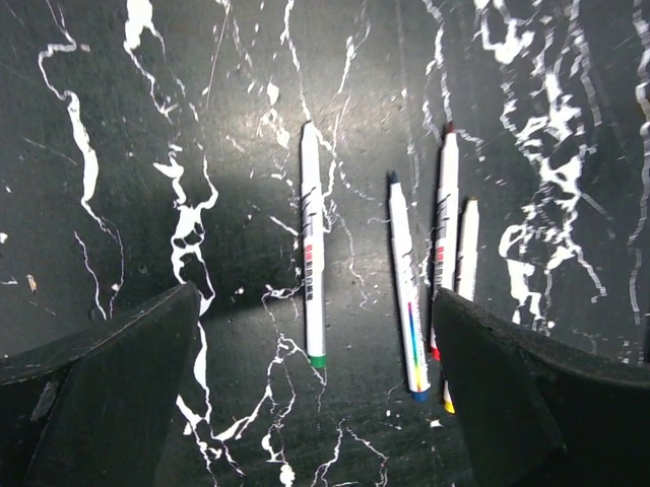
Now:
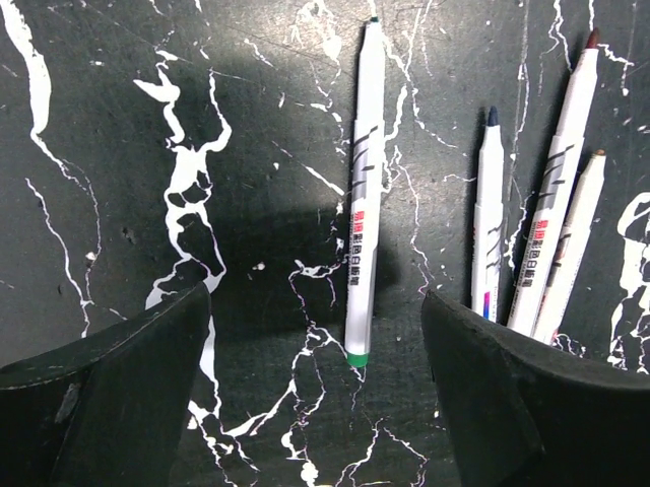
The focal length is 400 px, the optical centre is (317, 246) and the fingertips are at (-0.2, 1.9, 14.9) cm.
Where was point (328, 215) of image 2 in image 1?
[288, 250]
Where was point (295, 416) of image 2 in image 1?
[272, 419]
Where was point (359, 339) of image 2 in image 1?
[317, 345]
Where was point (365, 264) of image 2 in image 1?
[316, 283]
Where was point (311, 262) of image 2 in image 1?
[277, 286]
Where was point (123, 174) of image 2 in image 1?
[142, 226]
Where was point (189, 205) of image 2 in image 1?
[188, 247]
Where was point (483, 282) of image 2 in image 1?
[405, 294]
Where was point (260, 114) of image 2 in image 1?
[237, 182]
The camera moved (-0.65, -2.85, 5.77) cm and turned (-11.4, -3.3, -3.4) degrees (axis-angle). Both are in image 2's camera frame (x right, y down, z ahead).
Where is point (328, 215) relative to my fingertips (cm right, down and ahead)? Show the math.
In image 1: (288, 250)
Lens distortion: small
Corrected for the turn = (288, 250) rotated by (11.4, 3.3, 3.4) degrees = (313, 169)
Disparity in y = 169 − 215 = -46 px
Pixels from centre = 169 − 246 = -77 px
Depth = (focal length × move down − pixels from centre × move ahead) / disparity = (400 × (-2.85) − (-77) × 5.77) / (-46) = (-1140 − (-444.29)) / (-46) = -695.71 / (-46) = 15.1 cm
Right of the camera = (x − centre x) × depth / focal length = (328 − 317) × 15.1 / 400 = 0.4 cm
Down from the camera = (y − centre y) × depth / focal length = (215 − 246) × 15.1 / 400 = -1.2 cm
From the fingertips = (right, down, depth) − fingertips = (0.4, -1.2, 15.1) − (-0.2, 1.9, 14.9) = (0.6, -3.1, 0.2) cm
Is that point where the fingertips would close? no
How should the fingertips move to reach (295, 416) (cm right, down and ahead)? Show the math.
In image 1: (272, 419)
Lens distortion: small
Corrected for the turn = (272, 419) rotated by (11.4, 3.3, 3.4) degrees = (290, 328)
Disparity in y = 328 − 416 = -88 px
Pixels from centre = 328 − 246 = 82 px
Depth = (focal length × move down − pixels from centre × move ahead) / disparity = (400 × (-2.85) − 82 × 5.77) / (-88) = (-1140 − 473.14) / (-88) = -1613.14 / (-88) = 18.3 cm
Right of the camera ≈ -1.1 cm
Down from the camera ≈ 7.9 cm
From the fingertips = (right, down, depth) − fingertips = (-1.1, 7.9, 18.3) − (-0.2, 1.9, 14.9) = (-0.9, 6.0, 3.4) cm
Is that point where the fingertips would close? no
